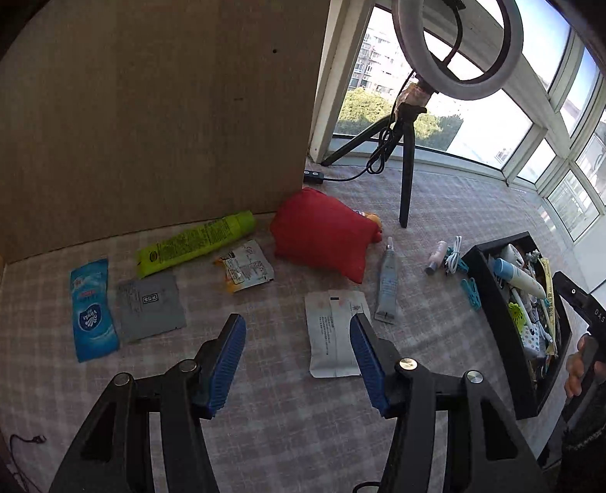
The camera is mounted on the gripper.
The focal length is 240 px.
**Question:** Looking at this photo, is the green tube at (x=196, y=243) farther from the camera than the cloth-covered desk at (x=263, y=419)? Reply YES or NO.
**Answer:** YES.

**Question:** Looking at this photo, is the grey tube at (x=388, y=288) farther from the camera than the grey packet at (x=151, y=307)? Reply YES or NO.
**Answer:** YES.

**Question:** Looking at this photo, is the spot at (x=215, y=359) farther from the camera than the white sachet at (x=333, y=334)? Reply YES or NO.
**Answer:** NO.

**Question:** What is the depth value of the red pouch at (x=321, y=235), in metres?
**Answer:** 0.255 m.

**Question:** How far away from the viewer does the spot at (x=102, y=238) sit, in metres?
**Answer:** 0.236 m.

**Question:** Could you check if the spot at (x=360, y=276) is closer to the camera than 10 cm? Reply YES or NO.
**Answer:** NO.

